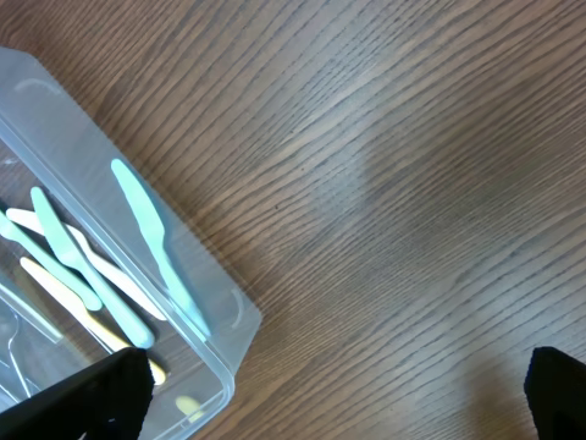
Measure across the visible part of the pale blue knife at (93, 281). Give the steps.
Physical size ≈ 16.4 cm
Endpoints: (33, 203), (145, 348)
Apparent size = √((145 - 33)² + (348 - 203)²) = 183 px
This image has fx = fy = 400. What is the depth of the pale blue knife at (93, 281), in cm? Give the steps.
Depth = focal length · physical size / apparent size = 400 · 16.4 / 183 = 35.8 cm
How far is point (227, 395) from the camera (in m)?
0.259
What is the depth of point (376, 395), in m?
0.353
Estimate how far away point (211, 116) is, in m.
0.310
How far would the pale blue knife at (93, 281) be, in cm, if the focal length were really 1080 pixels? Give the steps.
Depth = focal length · physical size / apparent size = 1080 · 16.4 / 183 = 96.8 cm
